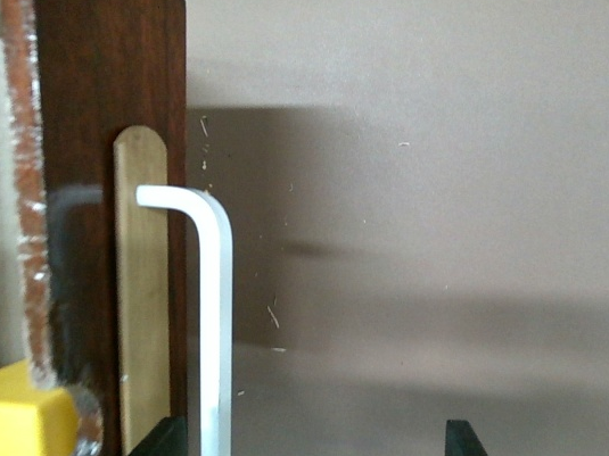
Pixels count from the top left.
In camera coordinates, the white U-shaped bar handle has a depth of fifteen centimetres.
Measured from the fingertips in the gripper frame, the yellow block lies ten centimetres to the left, zero centimetres up and one centimetre back.
You point straight at the white U-shaped bar handle after moving four centimetres to the left and eight centimetres up.
